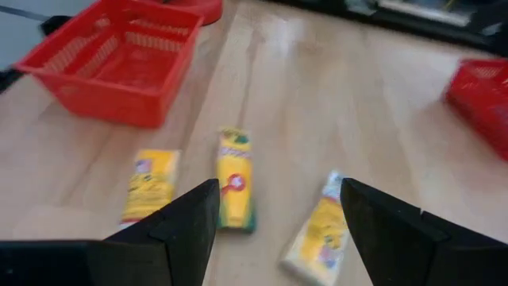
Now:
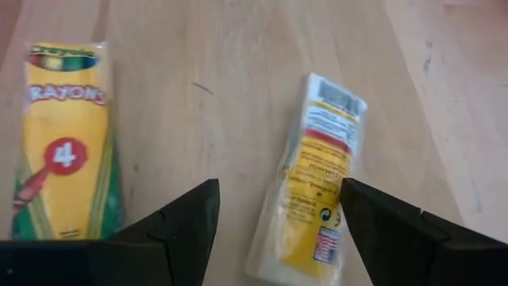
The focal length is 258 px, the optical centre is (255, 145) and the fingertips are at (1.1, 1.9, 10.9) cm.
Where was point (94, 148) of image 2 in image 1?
[248, 182]
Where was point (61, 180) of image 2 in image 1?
[234, 193]
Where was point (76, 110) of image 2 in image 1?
[241, 161]
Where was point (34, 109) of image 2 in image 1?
[225, 158]
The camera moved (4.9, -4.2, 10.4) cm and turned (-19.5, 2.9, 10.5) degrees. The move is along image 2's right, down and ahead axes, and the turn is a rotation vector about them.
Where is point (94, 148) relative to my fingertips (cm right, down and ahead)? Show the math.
Same point in image 1: (248, 182)
Lens distortion: small
Without the rotation = (248, 182) rotated by (19.5, -2.9, -10.5) degrees = (234, 96)
Parallax in x = 234 − 94 = 140 px
Pixels from centre = 234 − 255 = -21 px
Depth = (focal length × move right − pixels from centre × move ahead) ÷ parallax = (258 × 4.9 − (-21) × 10.4) ÷ 140 = (1264.2 − (-218.4)) ÷ 140 = 1482.6 ÷ 140 = 10.6 cm
Right of the camera = (x − centre x) × depth ÷ focal length = (94 − 255) × 10.6 ÷ 258 = -6.6 cm
Down from the camera = (y − centre y) × depth ÷ focal length = (148 − 145) × 10.6 ÷ 258 = 0.1 cm
Offset = (right, down, depth) − fingertips = (-6.6, 0.1, 10.6) − (1.1, 1.9, 10.9) = (-7.7, -1.8, -0.3) cm
If I closed now, would that point be between the fingertips? no
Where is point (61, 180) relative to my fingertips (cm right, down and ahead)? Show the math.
Same point in image 1: (234, 193)
Lens distortion: small
Without the rotation = (234, 193) rotated by (19.5, -2.9, -10.5) degrees = (222, 109)
Parallax in x = 222 − 61 = 161 px
Pixels from centre = 222 − 255 = -33 px
Depth = (focal length × move right − pixels from centre × move ahead) ÷ parallax = (258 × 4.9 − (-33) × 10.4) ÷ 161 = (1264.2 − (-343.2)) ÷ 161 = 1607.4 ÷ 161 = 10.0 cm
Right of the camera = (x − centre x) × depth ÷ focal length = (61 − 255) × 10.0 ÷ 258 = -7.5 cm
Down from the camera = (y − centre y) × depth ÷ focal length = (180 − 145) × 10.0 ÷ 258 = 1.4 cm
Offset = (right, down, depth) − fingertips = (-7.5, 1.4, 10.0) − (1.1, 1.9, 10.9) = (-8.6, -0.5, -0.9) cm
If I closed now, would that point be between the fingertips? no
